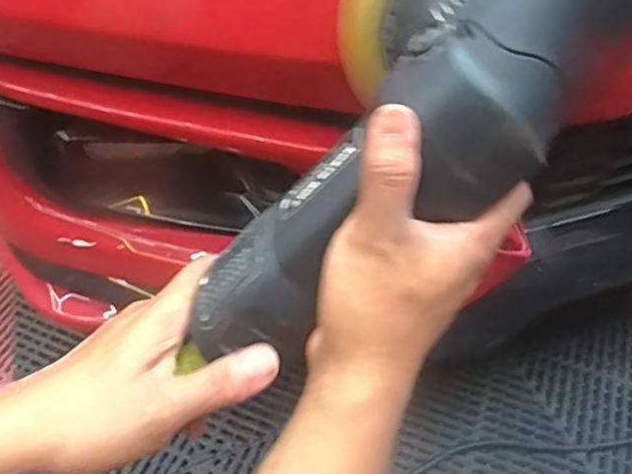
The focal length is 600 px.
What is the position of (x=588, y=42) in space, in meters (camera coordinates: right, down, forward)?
(0.130, -0.093, 0.282)

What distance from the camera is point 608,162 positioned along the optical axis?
22.06 inches

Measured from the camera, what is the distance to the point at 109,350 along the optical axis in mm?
317

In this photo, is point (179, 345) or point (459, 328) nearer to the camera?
point (179, 345)

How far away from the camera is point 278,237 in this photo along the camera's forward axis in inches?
12.44

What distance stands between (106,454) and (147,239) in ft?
1.001

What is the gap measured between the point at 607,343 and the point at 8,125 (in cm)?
74.5

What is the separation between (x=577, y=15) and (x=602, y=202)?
0.375m

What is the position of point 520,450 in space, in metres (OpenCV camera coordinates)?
(0.233, 0.241, 0.716)

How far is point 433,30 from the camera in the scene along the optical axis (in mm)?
286

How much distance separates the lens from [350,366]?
0.284 m

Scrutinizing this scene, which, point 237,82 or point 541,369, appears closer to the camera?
point 237,82

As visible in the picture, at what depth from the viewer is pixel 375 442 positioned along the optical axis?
0.934 feet

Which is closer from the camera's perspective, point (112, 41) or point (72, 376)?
point (72, 376)

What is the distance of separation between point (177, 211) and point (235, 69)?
193 mm

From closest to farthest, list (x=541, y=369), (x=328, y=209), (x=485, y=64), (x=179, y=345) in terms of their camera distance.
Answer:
(x=485, y=64) → (x=328, y=209) → (x=179, y=345) → (x=541, y=369)

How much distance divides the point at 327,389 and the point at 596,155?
381 mm

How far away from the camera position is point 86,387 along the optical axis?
0.993 feet

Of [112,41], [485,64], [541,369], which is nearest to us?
[485,64]

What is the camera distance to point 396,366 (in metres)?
0.288

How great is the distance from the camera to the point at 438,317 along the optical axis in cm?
29.6

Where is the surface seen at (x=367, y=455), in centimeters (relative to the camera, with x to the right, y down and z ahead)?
(2.3, 9.7, 28.1)

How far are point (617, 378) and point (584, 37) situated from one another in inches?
23.98
